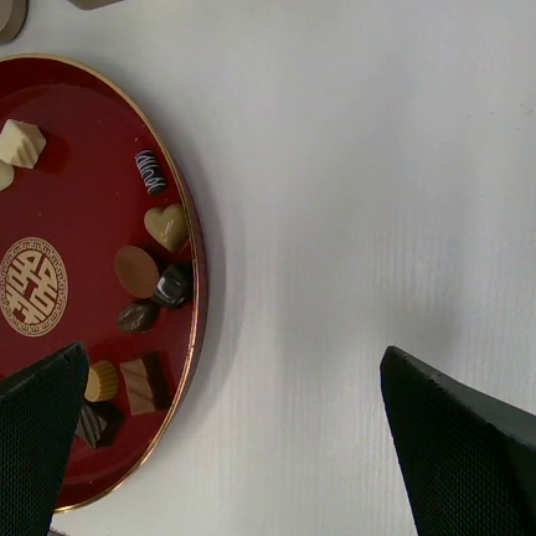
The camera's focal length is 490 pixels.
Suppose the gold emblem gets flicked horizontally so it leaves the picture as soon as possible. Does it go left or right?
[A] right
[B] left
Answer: B
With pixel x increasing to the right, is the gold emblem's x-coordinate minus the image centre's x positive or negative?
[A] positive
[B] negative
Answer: B
